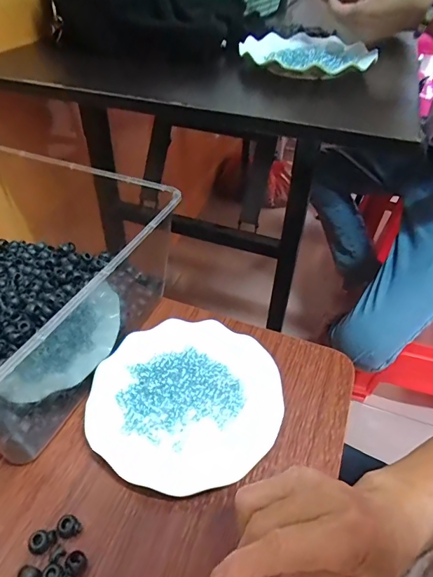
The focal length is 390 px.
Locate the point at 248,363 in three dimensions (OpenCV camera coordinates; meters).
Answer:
(0.034, 0.079, 0.418)

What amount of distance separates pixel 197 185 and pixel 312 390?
1.444 metres

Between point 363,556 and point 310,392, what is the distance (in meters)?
0.214

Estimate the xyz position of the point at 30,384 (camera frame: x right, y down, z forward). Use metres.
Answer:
(-0.179, 0.092, 0.377)

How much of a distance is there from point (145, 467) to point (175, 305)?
218 millimetres

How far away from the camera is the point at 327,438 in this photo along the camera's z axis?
0.384m

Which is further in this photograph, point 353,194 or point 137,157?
point 353,194

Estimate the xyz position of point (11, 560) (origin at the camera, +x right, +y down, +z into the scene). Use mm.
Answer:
(-161, 214, 309)

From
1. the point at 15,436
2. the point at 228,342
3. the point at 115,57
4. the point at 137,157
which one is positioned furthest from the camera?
the point at 137,157

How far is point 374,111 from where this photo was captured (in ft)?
1.801

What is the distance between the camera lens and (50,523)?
329 millimetres

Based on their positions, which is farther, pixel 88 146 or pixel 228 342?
pixel 88 146

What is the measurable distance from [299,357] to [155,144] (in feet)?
1.484

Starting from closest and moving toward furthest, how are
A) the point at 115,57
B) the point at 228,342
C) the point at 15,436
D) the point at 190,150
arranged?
1. the point at 15,436
2. the point at 228,342
3. the point at 115,57
4. the point at 190,150

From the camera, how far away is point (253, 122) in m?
0.438

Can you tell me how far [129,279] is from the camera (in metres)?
0.493

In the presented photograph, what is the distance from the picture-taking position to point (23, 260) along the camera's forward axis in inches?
21.32

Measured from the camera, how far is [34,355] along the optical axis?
397 mm

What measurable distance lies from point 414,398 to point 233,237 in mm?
659

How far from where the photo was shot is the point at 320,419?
0.400 meters

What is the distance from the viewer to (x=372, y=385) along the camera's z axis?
98.5 centimetres

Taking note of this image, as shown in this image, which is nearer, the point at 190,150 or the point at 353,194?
the point at 353,194

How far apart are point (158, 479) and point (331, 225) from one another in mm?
806
